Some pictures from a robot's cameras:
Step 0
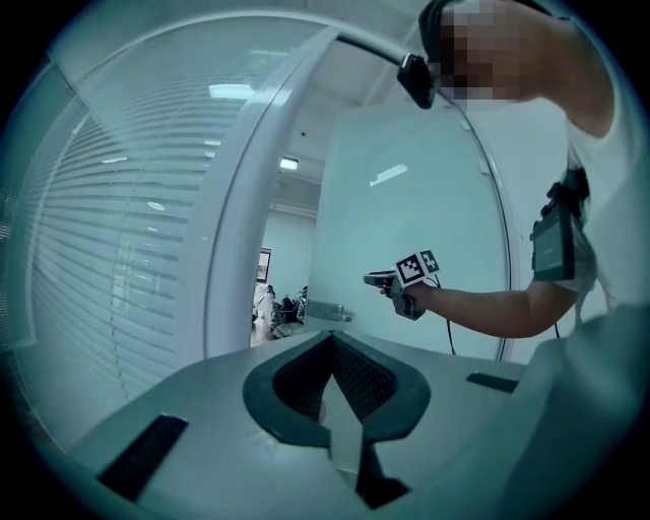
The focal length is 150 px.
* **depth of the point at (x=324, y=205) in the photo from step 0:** 832 mm
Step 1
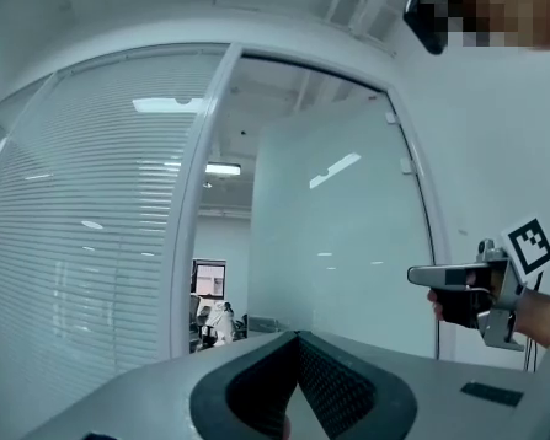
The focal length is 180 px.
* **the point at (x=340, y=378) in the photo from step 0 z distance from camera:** 92 mm
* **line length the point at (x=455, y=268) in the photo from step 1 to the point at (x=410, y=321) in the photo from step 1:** 614 mm
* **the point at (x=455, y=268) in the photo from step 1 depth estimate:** 163 mm
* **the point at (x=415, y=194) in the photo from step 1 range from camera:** 757 mm
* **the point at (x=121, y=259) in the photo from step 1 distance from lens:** 445 mm
